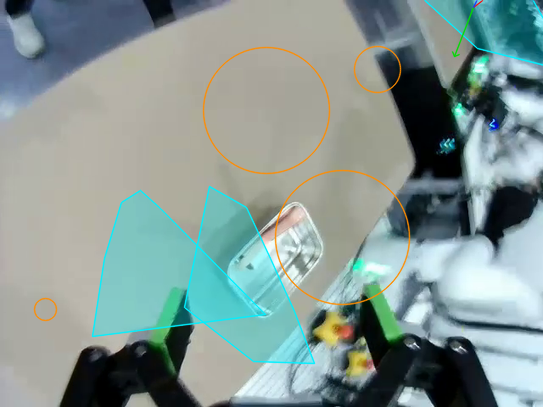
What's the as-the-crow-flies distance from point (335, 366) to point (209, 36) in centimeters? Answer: 98.7 centimeters
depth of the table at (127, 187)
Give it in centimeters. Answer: 39.9 centimeters
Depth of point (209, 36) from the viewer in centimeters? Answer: 45.9 centimeters
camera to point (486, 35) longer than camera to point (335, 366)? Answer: yes
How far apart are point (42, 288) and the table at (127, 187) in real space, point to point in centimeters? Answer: 18.8 centimeters
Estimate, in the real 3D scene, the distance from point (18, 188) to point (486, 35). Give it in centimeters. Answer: 393.9 centimeters
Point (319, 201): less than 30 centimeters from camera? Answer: no
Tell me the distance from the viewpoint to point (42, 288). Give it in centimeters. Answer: 32.3 centimeters
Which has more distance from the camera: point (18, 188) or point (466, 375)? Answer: point (18, 188)
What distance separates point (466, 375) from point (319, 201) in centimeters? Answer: 55.7 centimeters
